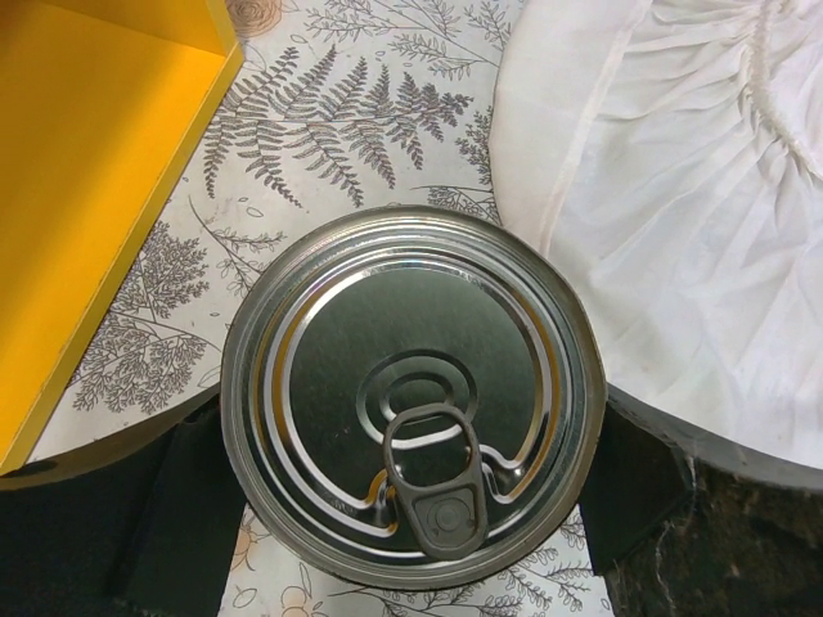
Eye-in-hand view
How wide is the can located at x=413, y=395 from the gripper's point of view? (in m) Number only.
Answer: 0.075
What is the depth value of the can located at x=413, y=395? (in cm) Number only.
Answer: 9.8
